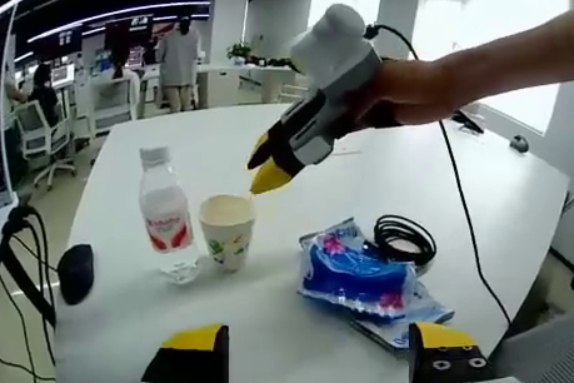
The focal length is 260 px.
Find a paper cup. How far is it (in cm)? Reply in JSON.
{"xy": [226, 214], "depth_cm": 31.7}
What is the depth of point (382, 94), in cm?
22.4
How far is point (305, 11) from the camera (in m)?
4.01
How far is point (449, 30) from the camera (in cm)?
215.2
